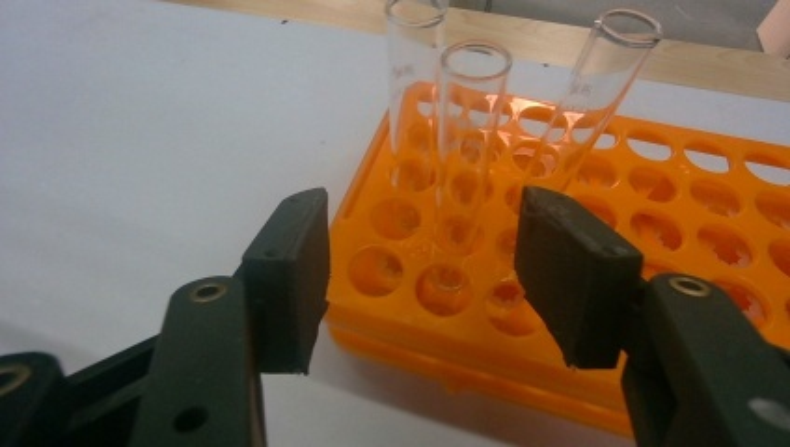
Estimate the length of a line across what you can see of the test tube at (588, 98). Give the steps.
Physical size: about 1.5 cm
Edges: (568, 86), (614, 114)
Size in pixels = sqrt((614 - 568)^2 + (114 - 86)^2) = 54 px
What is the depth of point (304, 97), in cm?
26.1
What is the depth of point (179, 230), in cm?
19.9
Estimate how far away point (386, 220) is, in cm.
14.5
